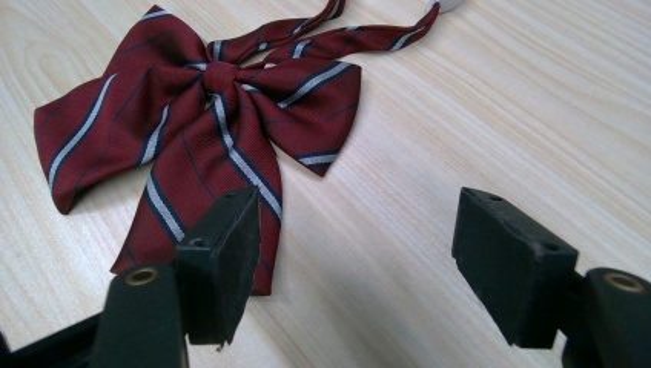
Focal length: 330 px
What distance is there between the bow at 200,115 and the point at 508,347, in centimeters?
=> 15.8
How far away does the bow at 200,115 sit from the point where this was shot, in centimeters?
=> 15.3
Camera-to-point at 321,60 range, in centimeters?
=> 15.8
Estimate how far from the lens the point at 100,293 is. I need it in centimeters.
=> 13.2
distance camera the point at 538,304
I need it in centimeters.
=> 6.8
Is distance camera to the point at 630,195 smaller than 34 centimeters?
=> Yes
